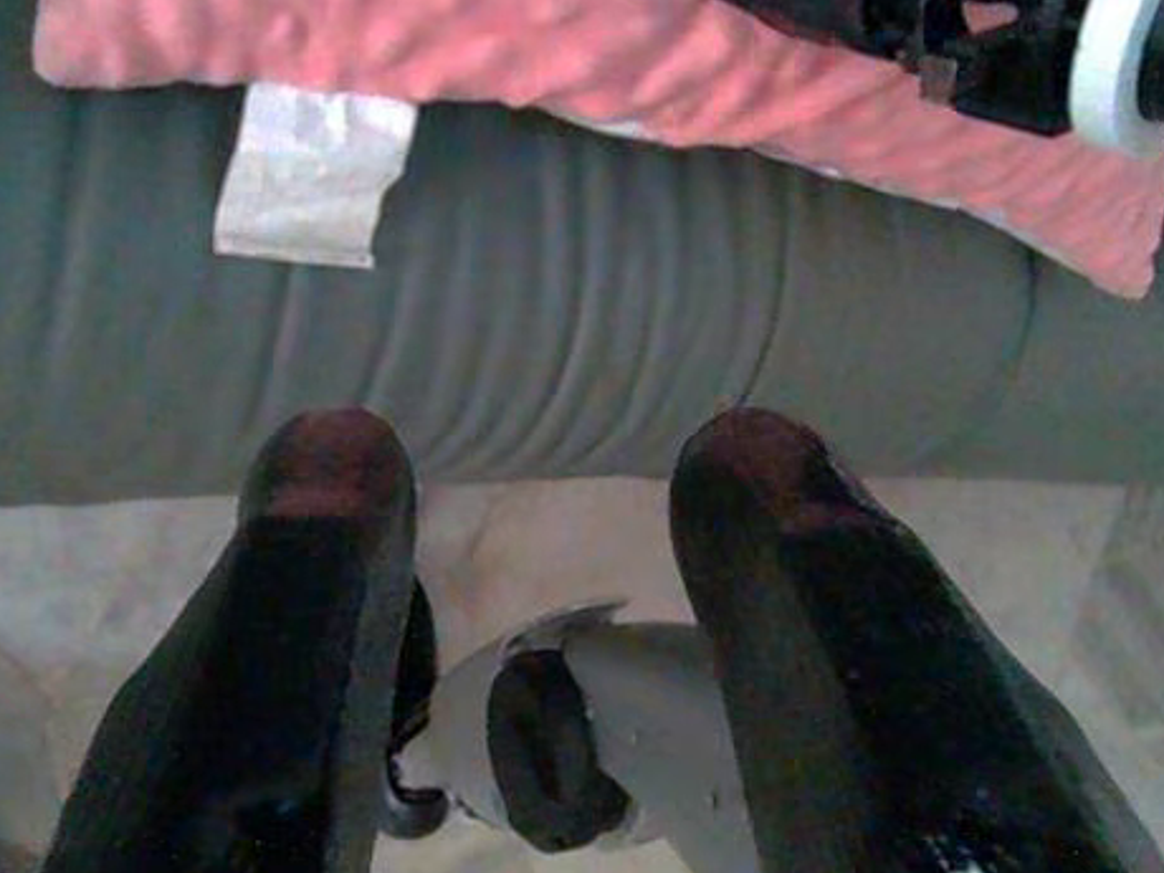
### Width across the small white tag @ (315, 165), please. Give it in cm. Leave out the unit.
4.2

